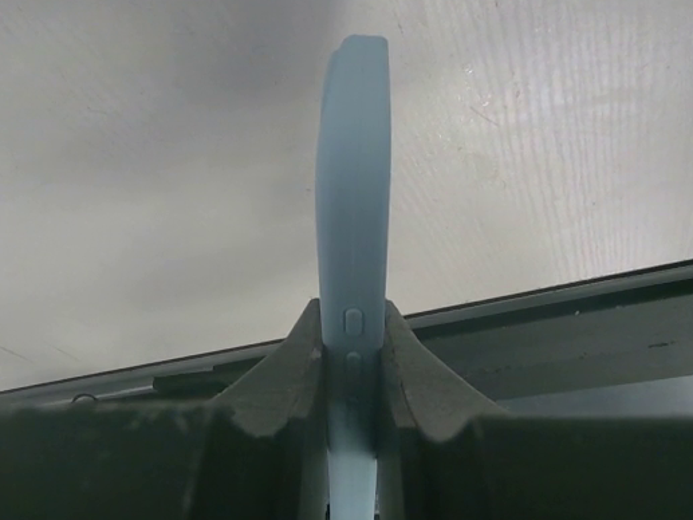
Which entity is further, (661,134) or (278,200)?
(278,200)

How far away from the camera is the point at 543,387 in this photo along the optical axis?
0.432m

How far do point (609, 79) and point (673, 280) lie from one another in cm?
16.8

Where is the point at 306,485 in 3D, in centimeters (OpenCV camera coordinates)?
(-0.6, 3.1, 7.3)

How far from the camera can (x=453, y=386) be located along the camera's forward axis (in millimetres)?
84

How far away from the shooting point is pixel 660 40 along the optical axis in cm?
18.1

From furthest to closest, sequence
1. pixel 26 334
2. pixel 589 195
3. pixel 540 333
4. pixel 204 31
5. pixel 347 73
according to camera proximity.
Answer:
pixel 26 334, pixel 540 333, pixel 589 195, pixel 204 31, pixel 347 73

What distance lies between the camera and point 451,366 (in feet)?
1.326

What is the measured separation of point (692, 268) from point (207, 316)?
0.998 ft

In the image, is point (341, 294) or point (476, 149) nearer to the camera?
point (341, 294)

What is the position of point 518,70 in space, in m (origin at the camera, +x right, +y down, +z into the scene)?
(0.065, -0.072, 0.194)

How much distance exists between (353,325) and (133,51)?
0.153 metres

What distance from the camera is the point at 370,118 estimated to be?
0.085 metres

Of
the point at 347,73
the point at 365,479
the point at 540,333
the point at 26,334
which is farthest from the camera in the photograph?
the point at 26,334

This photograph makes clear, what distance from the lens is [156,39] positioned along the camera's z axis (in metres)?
0.189

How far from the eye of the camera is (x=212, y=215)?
0.271m

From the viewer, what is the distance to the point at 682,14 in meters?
0.173

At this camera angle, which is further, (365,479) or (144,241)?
(144,241)

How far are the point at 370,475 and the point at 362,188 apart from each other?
73mm

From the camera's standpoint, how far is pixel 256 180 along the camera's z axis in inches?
9.77

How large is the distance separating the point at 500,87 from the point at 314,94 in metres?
0.073

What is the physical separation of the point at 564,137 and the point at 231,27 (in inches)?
5.62

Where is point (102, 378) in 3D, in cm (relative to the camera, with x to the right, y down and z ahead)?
(-21.3, 10.3, 46.1)
